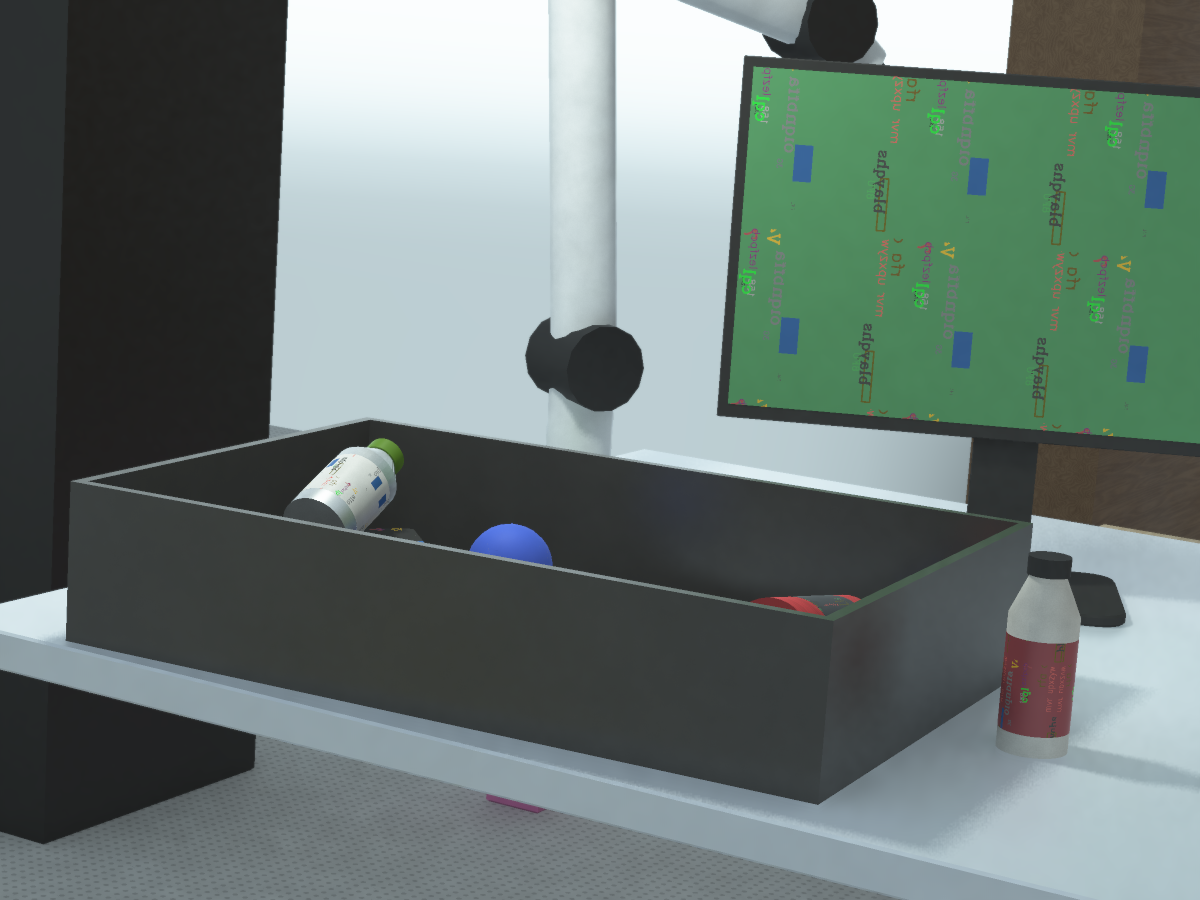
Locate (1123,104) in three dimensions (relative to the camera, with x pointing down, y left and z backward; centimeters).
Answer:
(-29.0, -43.9, -215.4)

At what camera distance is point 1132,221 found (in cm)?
216.9

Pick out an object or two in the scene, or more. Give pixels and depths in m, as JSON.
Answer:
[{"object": "bottle", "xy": [351, 487], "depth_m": 1.875}]

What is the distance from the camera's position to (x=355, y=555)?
1.763m

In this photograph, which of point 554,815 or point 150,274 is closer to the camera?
point 150,274

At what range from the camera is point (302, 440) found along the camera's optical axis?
212.0 cm

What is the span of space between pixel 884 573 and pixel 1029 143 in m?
0.414

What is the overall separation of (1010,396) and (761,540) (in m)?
0.296

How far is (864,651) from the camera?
166.2cm

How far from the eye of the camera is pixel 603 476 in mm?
2112

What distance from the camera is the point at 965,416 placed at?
2.214 metres

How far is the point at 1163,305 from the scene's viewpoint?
7.145ft

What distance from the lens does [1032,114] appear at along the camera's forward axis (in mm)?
2164

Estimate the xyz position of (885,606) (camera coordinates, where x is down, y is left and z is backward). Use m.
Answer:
(0.103, -0.187, -1.685)

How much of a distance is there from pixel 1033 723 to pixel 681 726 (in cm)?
26.0

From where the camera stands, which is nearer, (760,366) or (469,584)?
(469,584)

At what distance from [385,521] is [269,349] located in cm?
214.4

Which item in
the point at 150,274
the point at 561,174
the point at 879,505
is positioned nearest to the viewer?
the point at 879,505
